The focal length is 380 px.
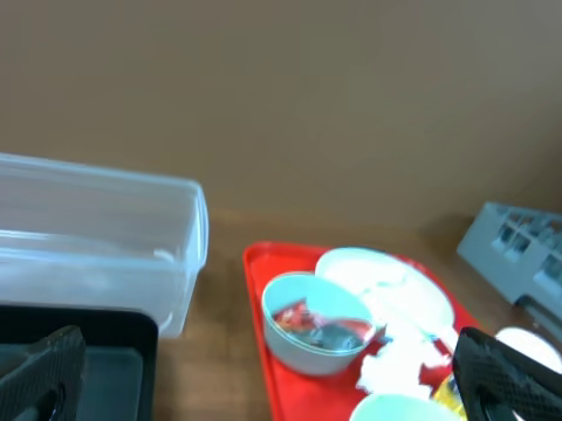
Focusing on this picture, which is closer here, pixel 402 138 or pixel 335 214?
pixel 402 138

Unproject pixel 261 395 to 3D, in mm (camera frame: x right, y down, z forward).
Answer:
(-18, 168, 341)

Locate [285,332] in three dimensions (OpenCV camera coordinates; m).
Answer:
(0.004, 0.124, 0.385)

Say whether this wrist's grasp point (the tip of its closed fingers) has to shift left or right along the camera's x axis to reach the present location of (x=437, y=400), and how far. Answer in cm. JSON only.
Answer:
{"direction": "right", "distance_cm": 13.9}

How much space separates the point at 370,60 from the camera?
58.3 centimetres

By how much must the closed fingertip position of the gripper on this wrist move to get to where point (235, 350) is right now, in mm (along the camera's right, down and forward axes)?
(-43, 107, 285)

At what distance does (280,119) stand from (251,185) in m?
0.121

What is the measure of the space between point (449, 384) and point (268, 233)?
34.2cm

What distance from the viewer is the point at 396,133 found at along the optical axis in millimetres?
654

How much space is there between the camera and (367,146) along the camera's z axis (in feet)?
2.147

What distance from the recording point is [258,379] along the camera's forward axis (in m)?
0.357

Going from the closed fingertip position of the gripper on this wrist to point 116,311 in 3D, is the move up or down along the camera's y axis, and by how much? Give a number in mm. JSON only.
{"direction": "down", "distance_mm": 54}

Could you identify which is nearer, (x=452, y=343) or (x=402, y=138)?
(x=452, y=343)

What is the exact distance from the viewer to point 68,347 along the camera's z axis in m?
0.086

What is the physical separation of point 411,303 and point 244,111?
1.211ft

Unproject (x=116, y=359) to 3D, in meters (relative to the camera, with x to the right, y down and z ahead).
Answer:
(-0.146, 0.133, 0.333)

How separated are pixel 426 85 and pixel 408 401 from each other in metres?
0.492

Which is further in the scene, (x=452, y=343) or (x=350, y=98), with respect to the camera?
(x=350, y=98)

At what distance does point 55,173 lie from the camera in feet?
1.407

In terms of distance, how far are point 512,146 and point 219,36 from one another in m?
0.564

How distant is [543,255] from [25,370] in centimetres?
66.3

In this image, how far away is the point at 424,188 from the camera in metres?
0.722

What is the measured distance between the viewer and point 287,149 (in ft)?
2.061

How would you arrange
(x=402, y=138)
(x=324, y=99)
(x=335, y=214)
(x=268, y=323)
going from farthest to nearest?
(x=335, y=214), (x=402, y=138), (x=324, y=99), (x=268, y=323)

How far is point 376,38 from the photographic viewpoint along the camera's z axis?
22.39 inches

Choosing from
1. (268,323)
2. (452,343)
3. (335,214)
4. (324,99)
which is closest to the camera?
(268,323)

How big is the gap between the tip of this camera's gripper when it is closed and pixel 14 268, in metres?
0.282
